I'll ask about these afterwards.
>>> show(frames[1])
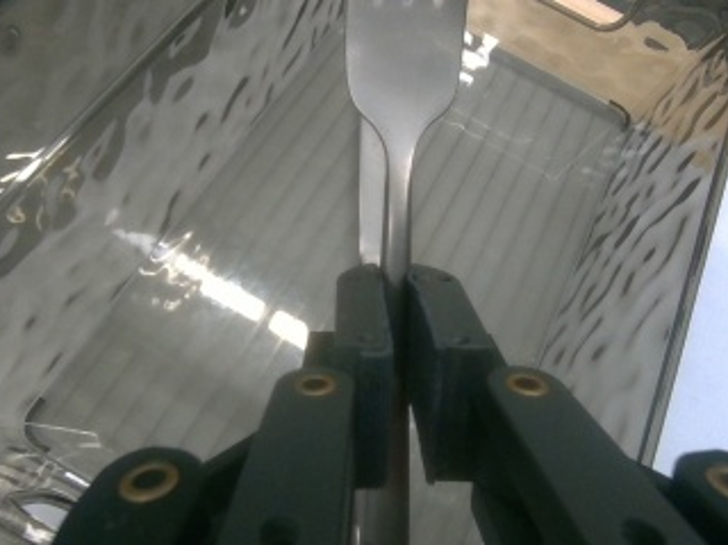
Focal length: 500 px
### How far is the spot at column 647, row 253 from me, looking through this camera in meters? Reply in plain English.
That's 0.160 metres.

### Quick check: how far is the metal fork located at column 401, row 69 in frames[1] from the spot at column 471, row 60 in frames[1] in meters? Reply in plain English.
Roughly 0.174 metres.

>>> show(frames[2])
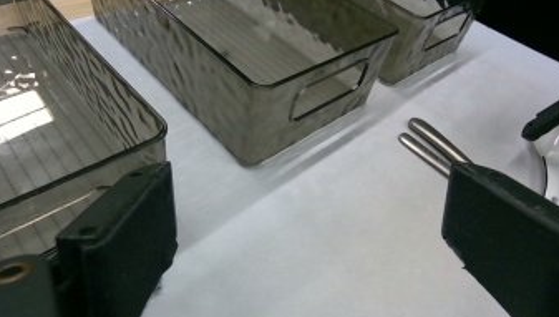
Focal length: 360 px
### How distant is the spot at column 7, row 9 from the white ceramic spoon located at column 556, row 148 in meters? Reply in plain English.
Approximately 0.515 metres.

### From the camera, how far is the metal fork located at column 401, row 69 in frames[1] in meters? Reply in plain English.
It's about 0.091 metres away.

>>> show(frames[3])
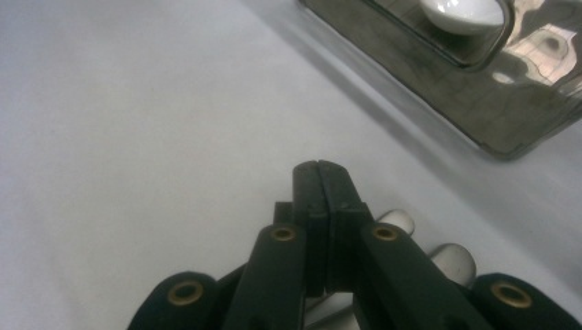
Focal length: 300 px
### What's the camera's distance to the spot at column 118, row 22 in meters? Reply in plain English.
I'd say 0.187 metres.

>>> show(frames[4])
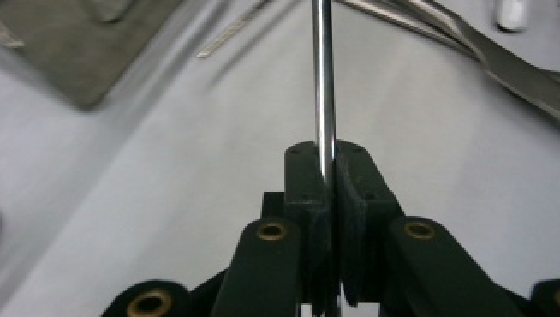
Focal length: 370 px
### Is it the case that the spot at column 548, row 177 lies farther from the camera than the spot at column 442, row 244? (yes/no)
yes

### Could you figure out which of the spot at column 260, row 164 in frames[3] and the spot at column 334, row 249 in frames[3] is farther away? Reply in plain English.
The more distant is the spot at column 260, row 164 in frames[3].

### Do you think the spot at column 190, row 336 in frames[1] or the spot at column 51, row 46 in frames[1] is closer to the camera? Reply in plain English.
Should be the spot at column 51, row 46 in frames[1].

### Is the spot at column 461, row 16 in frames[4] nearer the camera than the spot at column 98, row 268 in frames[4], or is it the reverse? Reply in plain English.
That would be the spot at column 98, row 268 in frames[4].

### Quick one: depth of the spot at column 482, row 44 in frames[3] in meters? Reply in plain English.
Approximately 0.101 metres.

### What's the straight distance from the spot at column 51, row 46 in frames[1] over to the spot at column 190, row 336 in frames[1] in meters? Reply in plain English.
They're about 0.102 metres apart.

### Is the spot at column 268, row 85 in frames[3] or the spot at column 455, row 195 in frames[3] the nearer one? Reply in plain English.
The spot at column 455, row 195 in frames[3], by the look of it.

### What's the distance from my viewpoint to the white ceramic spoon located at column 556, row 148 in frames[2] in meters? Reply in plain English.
I'd estimate 0.334 metres.

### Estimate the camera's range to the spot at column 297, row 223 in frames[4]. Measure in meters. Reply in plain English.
It's 0.077 metres away.

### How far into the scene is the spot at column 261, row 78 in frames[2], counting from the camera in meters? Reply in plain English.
That's 0.341 metres.

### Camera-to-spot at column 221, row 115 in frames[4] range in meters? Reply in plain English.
I'd say 0.194 metres.

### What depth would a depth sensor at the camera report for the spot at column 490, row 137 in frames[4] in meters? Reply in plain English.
It's 0.184 metres away.

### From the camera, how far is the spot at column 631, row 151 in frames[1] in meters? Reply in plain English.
That's 0.226 metres.

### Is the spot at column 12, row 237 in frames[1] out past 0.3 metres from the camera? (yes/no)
no

